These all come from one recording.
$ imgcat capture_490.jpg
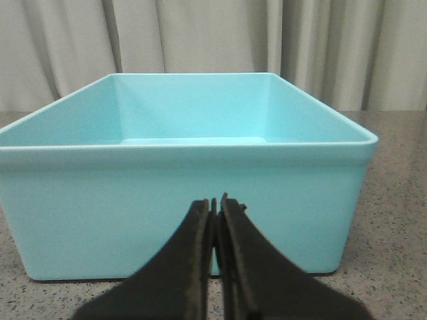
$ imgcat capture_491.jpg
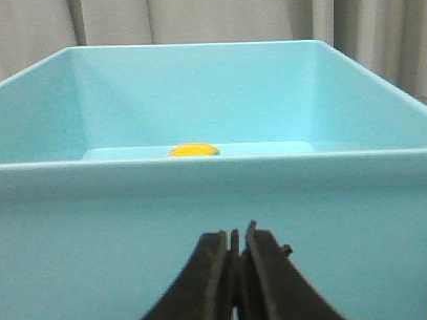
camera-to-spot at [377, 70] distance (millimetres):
687
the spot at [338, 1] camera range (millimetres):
664
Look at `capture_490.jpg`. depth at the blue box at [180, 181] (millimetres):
196
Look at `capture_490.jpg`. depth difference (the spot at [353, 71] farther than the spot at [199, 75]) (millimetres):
186
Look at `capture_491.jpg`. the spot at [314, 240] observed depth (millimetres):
205
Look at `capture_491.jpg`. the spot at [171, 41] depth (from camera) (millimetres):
679
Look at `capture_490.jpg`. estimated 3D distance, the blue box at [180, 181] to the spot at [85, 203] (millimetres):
60
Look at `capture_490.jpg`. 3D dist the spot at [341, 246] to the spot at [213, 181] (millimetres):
103
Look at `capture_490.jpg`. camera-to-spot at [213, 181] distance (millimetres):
198
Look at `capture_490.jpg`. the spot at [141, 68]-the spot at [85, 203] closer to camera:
spot at [85, 203]
